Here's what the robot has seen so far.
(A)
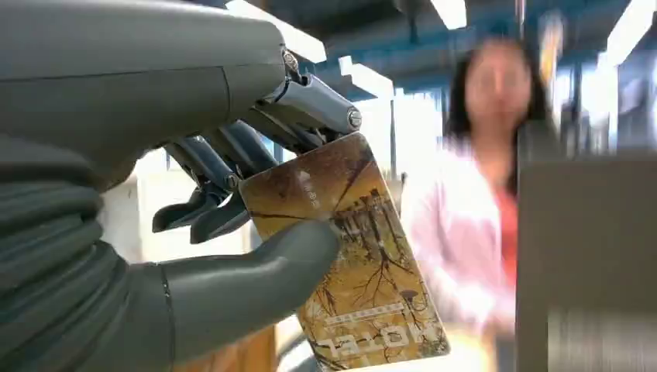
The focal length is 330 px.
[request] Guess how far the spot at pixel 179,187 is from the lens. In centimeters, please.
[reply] 52.3
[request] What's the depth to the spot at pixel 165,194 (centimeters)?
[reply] 50.6
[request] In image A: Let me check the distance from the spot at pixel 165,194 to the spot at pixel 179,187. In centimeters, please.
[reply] 2.5
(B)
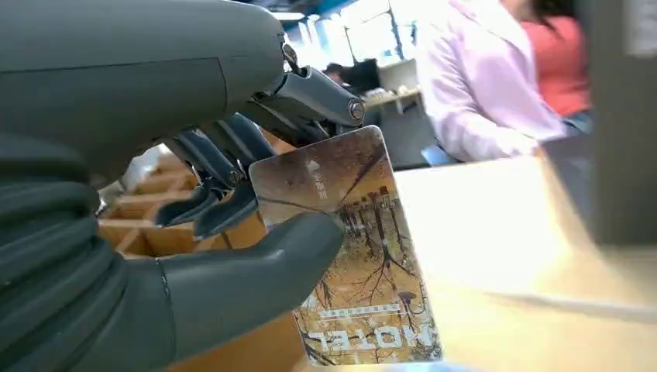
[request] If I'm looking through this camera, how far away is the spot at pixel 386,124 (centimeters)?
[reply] 249.9
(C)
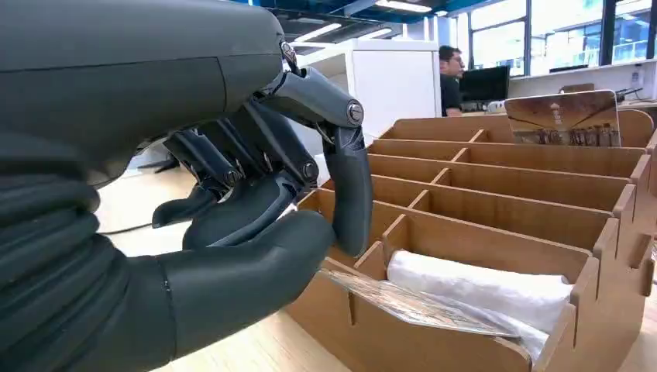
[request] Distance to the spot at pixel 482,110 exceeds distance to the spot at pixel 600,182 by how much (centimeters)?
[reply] 230.0
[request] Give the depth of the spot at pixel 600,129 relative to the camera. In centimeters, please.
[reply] 16.8
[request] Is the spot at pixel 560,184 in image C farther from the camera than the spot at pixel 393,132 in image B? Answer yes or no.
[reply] No.
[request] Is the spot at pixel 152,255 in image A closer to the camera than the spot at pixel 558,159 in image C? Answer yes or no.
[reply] No.
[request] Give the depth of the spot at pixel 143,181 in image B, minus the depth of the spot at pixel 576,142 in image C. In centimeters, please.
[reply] 12.0
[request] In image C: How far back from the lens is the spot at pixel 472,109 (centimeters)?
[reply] 258.4
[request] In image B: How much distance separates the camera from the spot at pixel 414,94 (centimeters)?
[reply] 233.0
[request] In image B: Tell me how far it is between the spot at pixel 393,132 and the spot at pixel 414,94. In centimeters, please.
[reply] 31.3
